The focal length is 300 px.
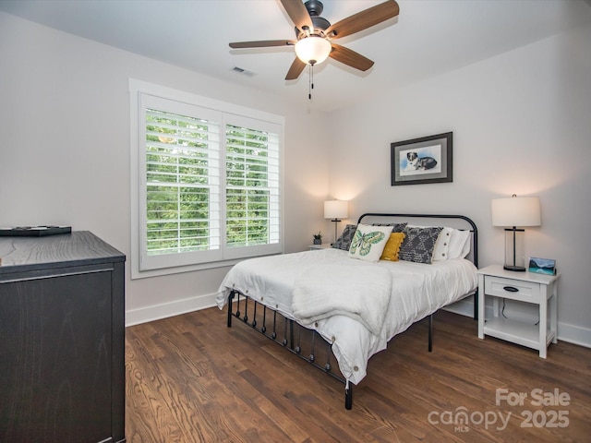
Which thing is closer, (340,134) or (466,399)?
(466,399)

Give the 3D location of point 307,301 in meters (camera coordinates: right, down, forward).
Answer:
(0.08, 0.54, 2.05)

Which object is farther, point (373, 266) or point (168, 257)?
point (168, 257)

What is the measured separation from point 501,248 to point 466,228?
1.30ft

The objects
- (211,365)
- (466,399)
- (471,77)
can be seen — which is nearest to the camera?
(466,399)

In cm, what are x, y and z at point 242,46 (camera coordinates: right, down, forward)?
(-40, -132, 228)

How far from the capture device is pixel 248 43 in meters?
2.23

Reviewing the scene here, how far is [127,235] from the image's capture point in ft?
10.1

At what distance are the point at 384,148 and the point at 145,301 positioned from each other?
139 inches

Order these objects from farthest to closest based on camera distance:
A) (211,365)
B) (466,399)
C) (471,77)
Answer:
(471,77)
(211,365)
(466,399)

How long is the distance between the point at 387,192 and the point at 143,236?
3.07 m

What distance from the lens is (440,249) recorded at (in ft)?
10.5

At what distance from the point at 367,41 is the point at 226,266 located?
2905 millimetres

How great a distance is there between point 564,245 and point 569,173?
25.7 inches

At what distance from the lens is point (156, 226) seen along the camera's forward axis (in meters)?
3.23

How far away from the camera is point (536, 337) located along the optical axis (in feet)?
8.32

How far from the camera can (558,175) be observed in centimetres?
277

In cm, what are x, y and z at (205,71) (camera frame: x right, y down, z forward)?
(-104, -173, 346)

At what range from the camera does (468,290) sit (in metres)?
2.93

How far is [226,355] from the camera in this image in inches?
96.7

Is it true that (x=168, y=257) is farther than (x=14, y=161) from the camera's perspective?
Yes

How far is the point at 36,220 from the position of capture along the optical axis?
8.55 feet

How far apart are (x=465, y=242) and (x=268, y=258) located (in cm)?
214
